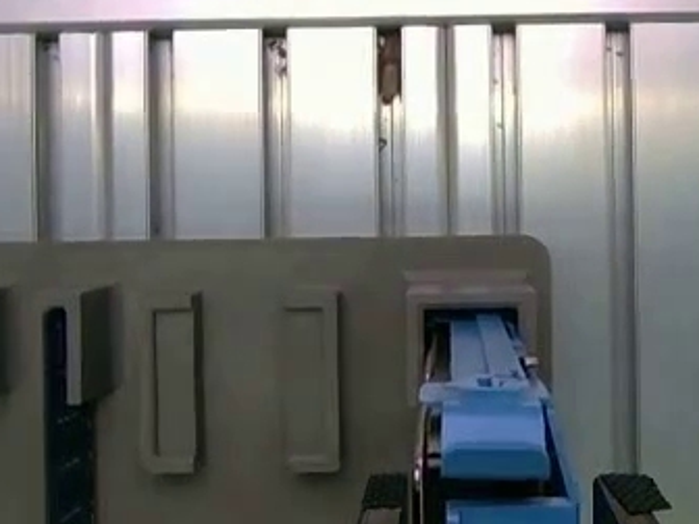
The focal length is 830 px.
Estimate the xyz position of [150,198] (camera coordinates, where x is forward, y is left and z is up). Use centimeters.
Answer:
(29.8, 6.9, 2.3)

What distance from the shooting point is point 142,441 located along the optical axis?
0.28m

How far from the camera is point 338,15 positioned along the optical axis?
0.933ft

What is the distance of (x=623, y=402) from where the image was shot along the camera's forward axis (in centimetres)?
28.5

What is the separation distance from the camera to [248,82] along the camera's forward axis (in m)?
0.29

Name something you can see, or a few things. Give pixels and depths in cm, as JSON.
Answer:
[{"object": "fixture", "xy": [242, 306], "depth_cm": 28.5}, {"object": "disk", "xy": [489, 408], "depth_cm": 14.1}]

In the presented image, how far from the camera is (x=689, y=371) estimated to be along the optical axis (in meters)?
0.28

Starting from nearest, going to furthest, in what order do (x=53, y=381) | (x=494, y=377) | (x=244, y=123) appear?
(x=494, y=377) < (x=53, y=381) < (x=244, y=123)

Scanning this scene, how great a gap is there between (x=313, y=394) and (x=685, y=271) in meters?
0.13

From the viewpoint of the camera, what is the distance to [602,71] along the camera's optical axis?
0.28 meters

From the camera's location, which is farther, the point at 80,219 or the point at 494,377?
the point at 80,219

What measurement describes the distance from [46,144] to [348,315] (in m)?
0.12

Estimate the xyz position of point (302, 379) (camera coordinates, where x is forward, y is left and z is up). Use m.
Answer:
(0.279, 0.015, -0.038)

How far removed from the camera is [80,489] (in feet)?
0.94

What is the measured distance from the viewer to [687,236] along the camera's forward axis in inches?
10.91

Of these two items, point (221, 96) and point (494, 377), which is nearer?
point (494, 377)

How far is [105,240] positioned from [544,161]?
15.5cm
